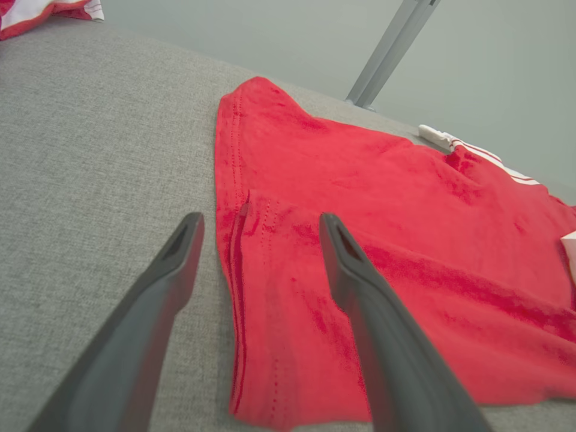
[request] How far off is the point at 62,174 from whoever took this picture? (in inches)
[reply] 5.3 inches
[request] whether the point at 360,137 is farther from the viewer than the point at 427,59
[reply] no
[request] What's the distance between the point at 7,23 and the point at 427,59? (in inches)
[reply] 25.8 inches
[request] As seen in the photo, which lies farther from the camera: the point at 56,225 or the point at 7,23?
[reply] the point at 7,23
